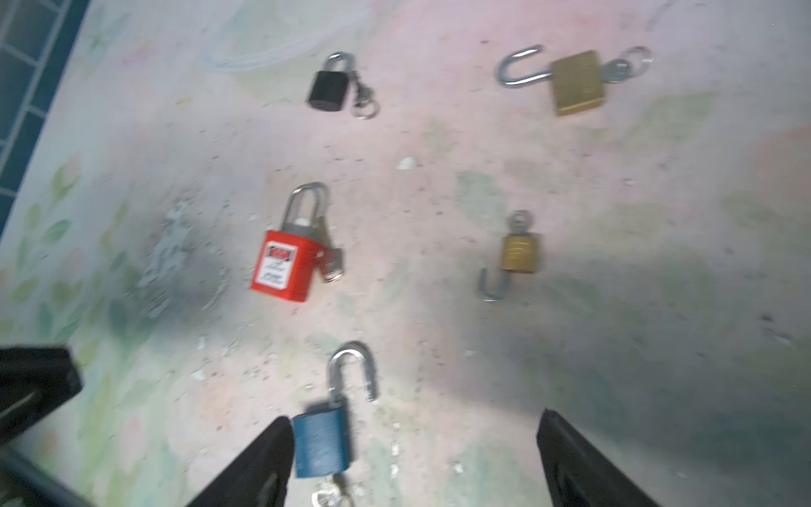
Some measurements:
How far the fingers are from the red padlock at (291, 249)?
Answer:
The fingertips are 159 millimetres from the red padlock at (291, 249).
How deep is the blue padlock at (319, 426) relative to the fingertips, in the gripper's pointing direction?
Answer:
Roughly 61 millimetres.
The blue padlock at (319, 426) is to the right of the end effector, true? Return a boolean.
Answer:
False
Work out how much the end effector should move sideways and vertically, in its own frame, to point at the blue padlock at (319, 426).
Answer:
The sideways and vertical offset from the gripper's axis to the blue padlock at (319, 426) is 59 millimetres to the left and 84 millimetres down.
